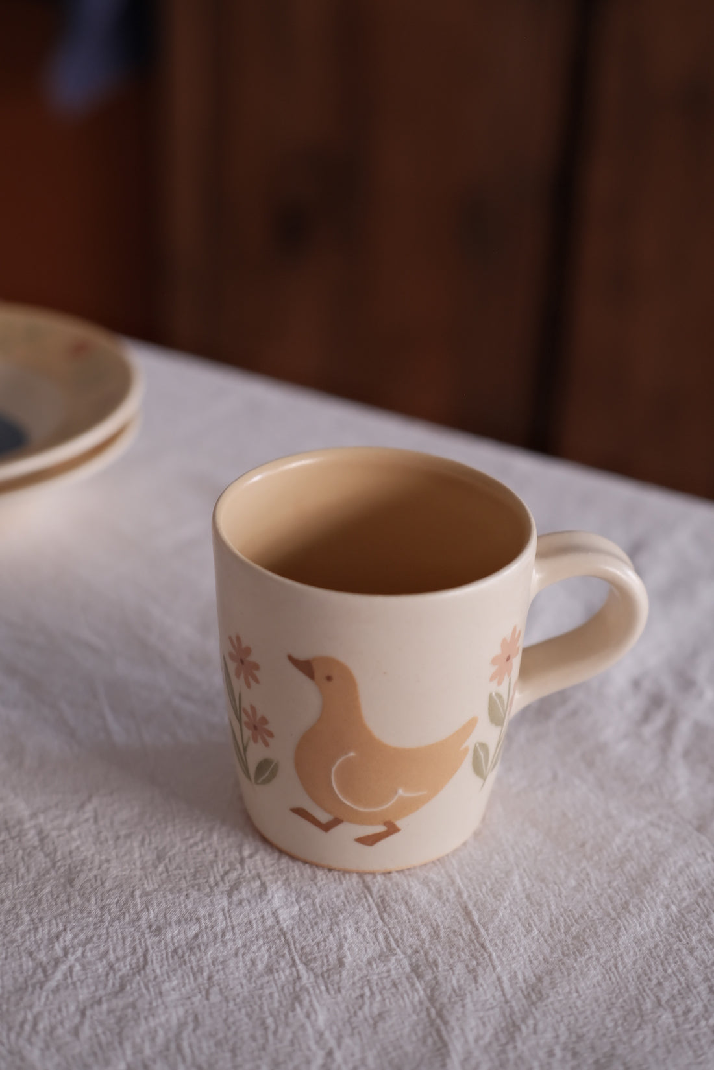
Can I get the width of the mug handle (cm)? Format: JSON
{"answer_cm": 3.0}

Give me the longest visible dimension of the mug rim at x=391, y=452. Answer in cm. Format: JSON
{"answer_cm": 8.7}

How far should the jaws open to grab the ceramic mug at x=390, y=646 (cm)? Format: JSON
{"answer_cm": 9.9}

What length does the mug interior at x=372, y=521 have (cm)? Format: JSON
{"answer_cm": 8.9}

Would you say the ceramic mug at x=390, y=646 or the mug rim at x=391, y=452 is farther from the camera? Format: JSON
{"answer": "mug rim"}

